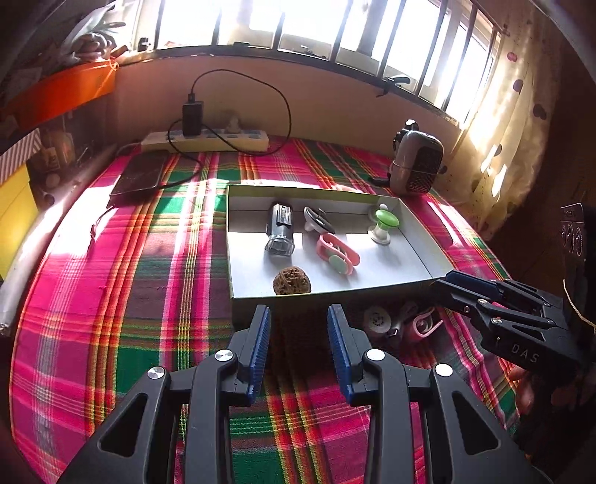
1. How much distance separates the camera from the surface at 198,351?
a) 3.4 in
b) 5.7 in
b) 5.7 in
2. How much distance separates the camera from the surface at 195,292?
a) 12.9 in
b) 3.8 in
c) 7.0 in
c) 7.0 in
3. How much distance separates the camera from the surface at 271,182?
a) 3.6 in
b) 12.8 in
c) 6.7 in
b) 12.8 in
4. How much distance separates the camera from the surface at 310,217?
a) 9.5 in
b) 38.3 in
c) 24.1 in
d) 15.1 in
a) 9.5 in
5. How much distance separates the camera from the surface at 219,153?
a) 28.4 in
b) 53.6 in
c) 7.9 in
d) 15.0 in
d) 15.0 in
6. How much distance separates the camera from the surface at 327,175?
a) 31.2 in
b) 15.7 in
b) 15.7 in
